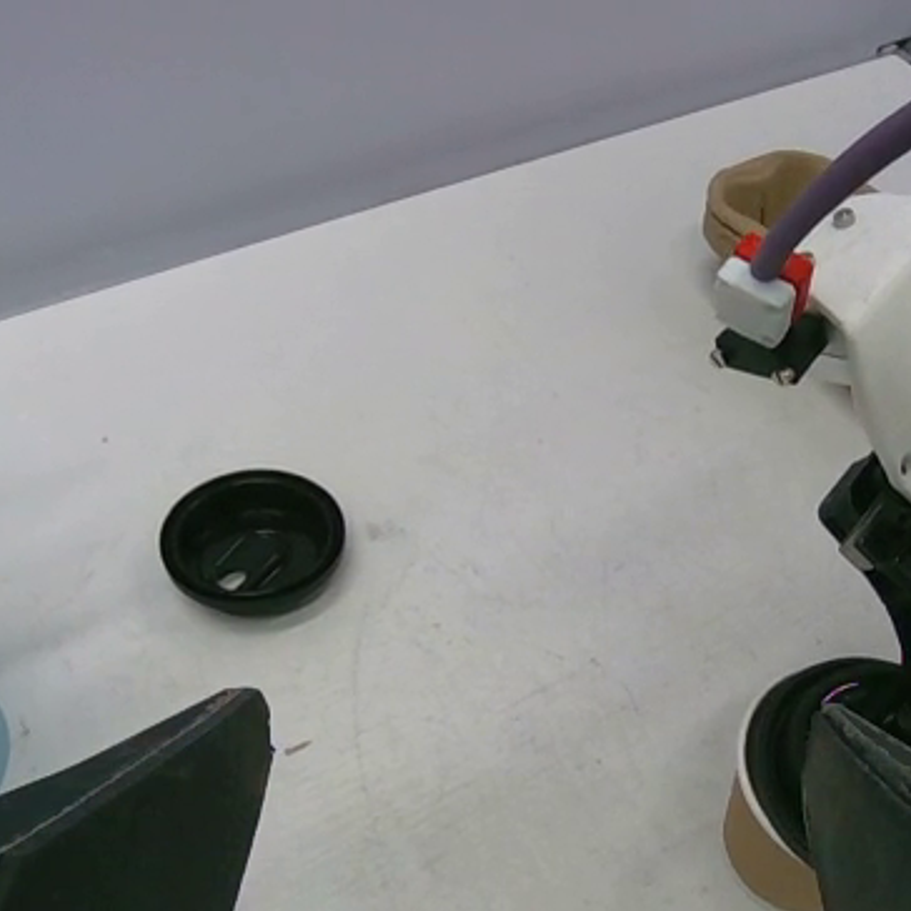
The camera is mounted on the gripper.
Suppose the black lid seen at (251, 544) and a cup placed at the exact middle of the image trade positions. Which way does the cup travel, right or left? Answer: Left.
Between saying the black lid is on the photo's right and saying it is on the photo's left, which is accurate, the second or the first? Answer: The second.
